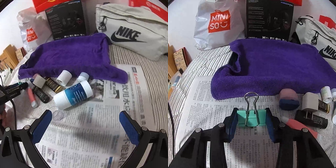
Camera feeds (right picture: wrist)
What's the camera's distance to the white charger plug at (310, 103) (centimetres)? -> 9.9 cm
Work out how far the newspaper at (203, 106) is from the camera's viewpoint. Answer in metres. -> 0.126 m
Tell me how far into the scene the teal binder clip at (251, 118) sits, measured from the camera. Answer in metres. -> 0.104 m
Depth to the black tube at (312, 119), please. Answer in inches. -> 3.8 in
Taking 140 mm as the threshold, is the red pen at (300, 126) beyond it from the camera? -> no
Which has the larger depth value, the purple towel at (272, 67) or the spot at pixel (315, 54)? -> the spot at pixel (315, 54)
